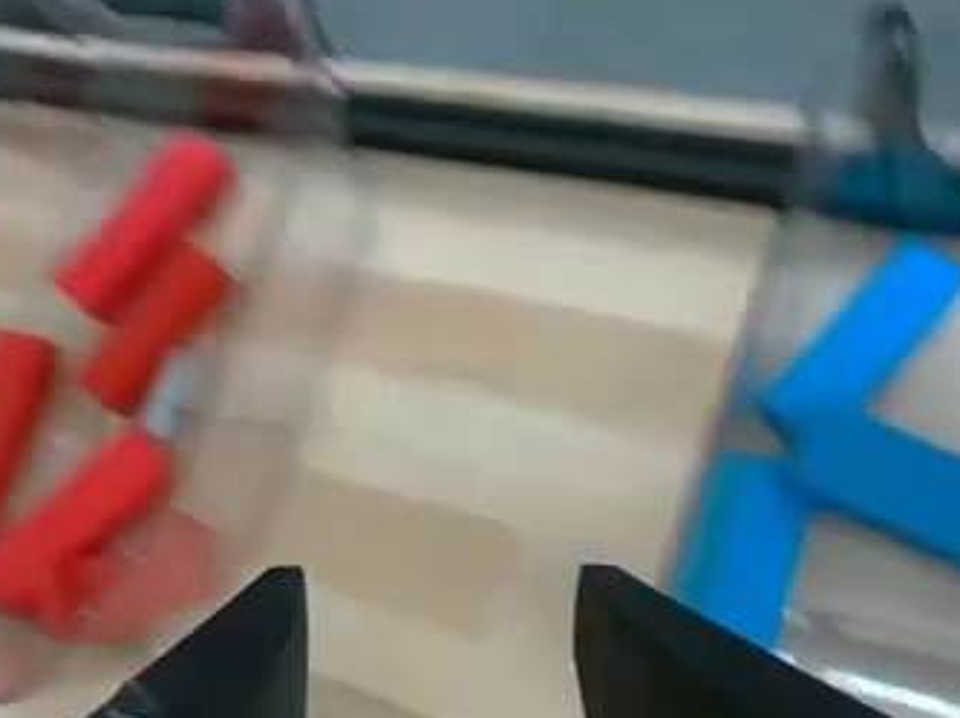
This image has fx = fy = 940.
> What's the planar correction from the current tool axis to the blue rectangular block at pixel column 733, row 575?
106 mm right / 87 mm down
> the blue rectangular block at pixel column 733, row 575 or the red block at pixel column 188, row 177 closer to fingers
the blue rectangular block
